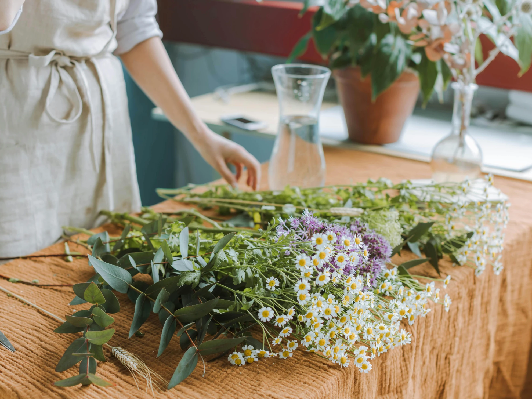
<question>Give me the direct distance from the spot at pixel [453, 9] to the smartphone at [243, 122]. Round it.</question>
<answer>Roughly 3 feet</answer>
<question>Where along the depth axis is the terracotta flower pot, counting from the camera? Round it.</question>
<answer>Roughly 7 feet</answer>
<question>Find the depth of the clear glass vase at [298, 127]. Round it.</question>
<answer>Roughly 5 feet</answer>
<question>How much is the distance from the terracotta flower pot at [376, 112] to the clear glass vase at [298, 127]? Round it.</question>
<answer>Roughly 2 feet</answer>
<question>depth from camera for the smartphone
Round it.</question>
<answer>Roughly 8 feet</answer>
